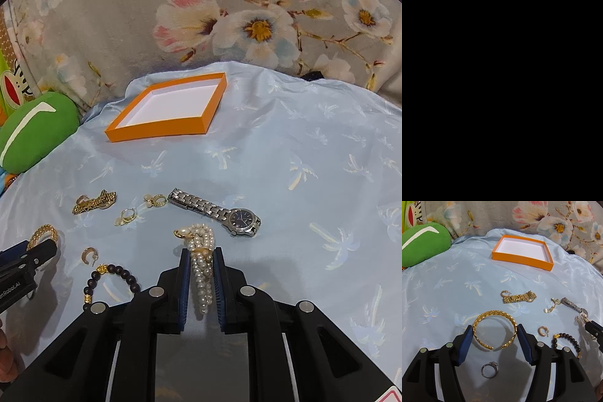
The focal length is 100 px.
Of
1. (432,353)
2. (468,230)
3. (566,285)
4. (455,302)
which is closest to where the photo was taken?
(432,353)

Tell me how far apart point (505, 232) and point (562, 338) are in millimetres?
477

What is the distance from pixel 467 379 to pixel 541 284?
0.798ft

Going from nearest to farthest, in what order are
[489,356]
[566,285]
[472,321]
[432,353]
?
1. [432,353]
2. [489,356]
3. [472,321]
4. [566,285]

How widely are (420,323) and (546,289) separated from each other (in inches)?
10.95

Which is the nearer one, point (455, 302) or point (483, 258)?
point (455, 302)

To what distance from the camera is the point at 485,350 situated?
11.5 centimetres

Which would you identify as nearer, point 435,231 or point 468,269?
point 468,269

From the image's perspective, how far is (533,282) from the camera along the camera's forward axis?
0.744ft

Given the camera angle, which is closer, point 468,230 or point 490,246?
point 490,246

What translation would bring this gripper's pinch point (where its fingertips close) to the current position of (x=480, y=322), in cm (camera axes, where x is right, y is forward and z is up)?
(-2.3, 1.3, 0.2)

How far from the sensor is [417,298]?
157 mm

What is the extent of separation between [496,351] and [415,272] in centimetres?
37.6

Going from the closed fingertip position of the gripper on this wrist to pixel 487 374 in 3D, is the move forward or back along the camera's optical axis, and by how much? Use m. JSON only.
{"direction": "back", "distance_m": 0.038}

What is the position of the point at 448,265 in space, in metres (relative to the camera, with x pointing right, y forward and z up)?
(-0.175, 0.261, 0.120)

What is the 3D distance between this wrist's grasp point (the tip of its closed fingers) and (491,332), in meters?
0.012

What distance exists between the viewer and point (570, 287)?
0.235m

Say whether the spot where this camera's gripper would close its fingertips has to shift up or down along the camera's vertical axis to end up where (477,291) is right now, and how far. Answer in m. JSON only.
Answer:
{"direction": "up", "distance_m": 0.056}

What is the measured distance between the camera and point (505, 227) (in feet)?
1.298

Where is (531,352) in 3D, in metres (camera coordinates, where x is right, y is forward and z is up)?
(0.025, 0.069, -0.042)

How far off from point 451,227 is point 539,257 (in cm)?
50.7

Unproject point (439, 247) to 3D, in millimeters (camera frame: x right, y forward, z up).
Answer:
(-304, 332, 268)

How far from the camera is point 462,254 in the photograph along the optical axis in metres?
0.304

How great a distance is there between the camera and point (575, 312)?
174mm

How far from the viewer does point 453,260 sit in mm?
284

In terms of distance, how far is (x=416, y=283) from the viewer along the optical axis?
192 millimetres
